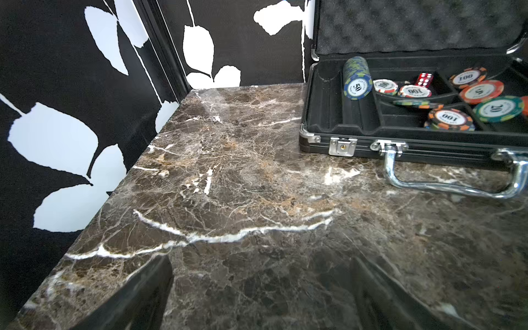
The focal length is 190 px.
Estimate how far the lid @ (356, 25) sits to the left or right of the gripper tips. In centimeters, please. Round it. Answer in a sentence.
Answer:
To line the gripper up with the lid @ (356, 25), it needs to move 16 centimeters right.
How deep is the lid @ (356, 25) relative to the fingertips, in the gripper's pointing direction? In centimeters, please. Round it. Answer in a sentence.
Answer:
Ignoring sideways offset, the lid @ (356, 25) is ahead of the fingertips along the gripper's pointing direction by 31 centimeters.
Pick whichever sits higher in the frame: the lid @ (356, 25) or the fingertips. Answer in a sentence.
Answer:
The lid @ (356, 25) is higher in the frame.
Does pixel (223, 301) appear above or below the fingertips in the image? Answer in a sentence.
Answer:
Pixel (223, 301) appears below the fingertips in the image.
